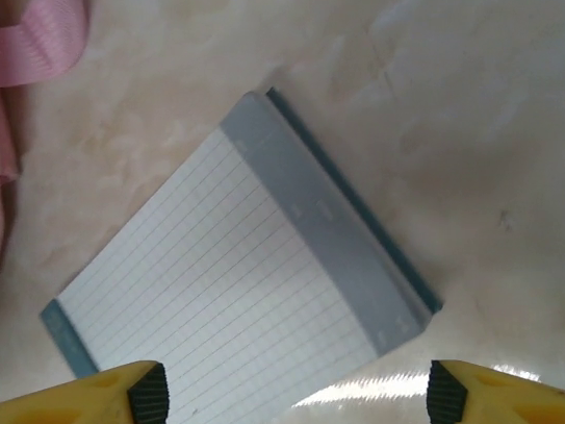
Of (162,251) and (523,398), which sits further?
(162,251)

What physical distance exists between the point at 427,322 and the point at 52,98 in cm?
18.4

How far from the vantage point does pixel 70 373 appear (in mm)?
206

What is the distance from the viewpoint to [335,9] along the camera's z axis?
0.430 ft

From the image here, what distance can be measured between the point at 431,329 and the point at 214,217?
8.7cm

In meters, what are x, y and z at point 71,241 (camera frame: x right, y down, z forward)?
(-0.099, 0.014, 0.195)

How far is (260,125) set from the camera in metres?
0.146

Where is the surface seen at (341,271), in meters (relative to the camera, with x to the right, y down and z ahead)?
(0.020, 0.020, 0.139)

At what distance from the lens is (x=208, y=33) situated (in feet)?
0.497

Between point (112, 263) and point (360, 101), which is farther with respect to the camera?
point (112, 263)

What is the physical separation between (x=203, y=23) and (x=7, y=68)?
99 mm

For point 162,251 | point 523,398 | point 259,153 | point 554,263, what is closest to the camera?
point 523,398

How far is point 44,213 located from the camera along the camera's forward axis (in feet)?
0.657

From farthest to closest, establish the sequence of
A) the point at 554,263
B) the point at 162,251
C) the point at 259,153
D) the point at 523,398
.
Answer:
the point at 162,251 → the point at 259,153 → the point at 554,263 → the point at 523,398

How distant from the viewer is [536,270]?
0.114m

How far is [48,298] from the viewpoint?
0.677 feet

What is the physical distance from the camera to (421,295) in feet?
0.421

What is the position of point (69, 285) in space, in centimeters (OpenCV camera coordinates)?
(-10.2, 3.6, 19.7)

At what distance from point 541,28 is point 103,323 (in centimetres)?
20.1

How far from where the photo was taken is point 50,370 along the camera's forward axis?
212 mm

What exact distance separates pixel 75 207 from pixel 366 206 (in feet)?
0.444

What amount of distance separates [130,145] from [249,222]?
0.063m
